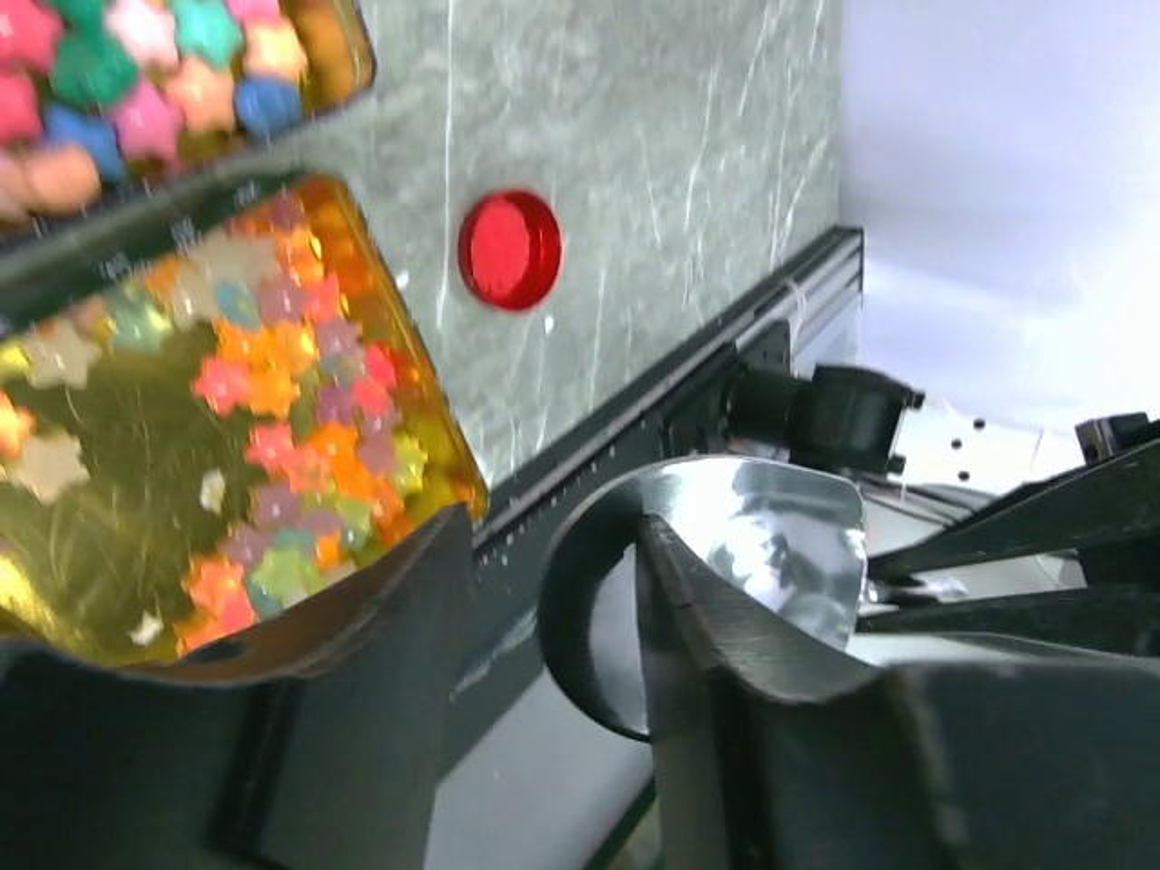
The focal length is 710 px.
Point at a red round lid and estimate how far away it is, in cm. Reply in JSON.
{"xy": [510, 236], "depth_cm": 37.6}
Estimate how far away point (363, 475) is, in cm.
32.8
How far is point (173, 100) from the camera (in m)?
0.229
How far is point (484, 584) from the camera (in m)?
0.425
